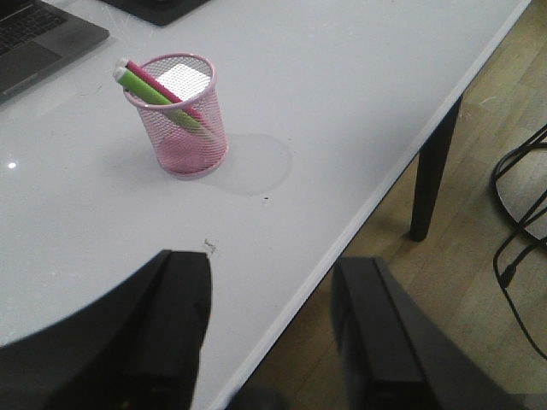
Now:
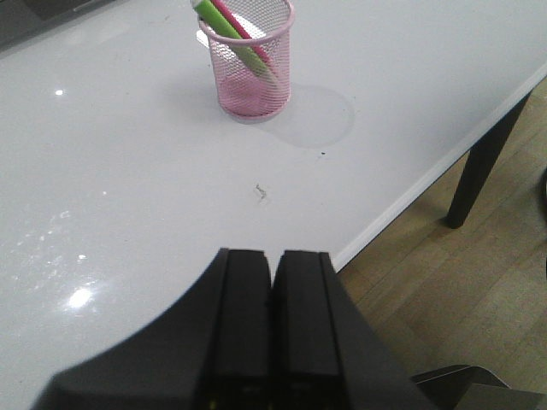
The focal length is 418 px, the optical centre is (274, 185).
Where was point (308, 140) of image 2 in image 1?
[250, 187]
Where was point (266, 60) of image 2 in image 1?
[197, 117]
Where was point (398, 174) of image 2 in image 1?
[340, 207]
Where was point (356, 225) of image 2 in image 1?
[307, 264]
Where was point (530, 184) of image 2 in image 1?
[482, 187]
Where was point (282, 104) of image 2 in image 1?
[221, 156]
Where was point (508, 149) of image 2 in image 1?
[455, 157]
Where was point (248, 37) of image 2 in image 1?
[177, 100]
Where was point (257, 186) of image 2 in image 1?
[206, 241]
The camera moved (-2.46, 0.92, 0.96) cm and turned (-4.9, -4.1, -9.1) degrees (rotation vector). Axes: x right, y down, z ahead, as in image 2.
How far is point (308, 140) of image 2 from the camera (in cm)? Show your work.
Match in image 1: (250, 187)
Lens distortion: small
With the camera's turn undone = (250, 187) rotated by (4.9, 4.1, 9.1) degrees = (283, 150)
Disparity in x = 283 − 308 = -25 px
Pixels from centre = 283 − 274 = 9 px
Depth = (focal length × move right − pixels from centre × move ahead) ÷ disparity = (418 × (-2.46) − 9 × 0.96) ÷ (-25) = (-1028.28 − 8.64) ÷ (-25) = -1036.92 ÷ (-25) = 41.5 cm
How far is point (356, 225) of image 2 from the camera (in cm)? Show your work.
Match in image 1: (307, 264)
Lens distortion: small
With the camera's turn undone = (307, 264) rotated by (4.9, 4.1, 9.1) degrees = (327, 235)
Disparity in x = 327 − 356 = -29 px
Pixels from centre = 327 − 274 = 53 px
Depth = (focal length × move right − pixels from centre × move ahead) ÷ disparity = (418 × (-2.46) − 53 × 0.96) ÷ (-29) = (-1028.28 − 50.88) ÷ (-29) = -1079.16 ÷ (-29) = 37.2 cm
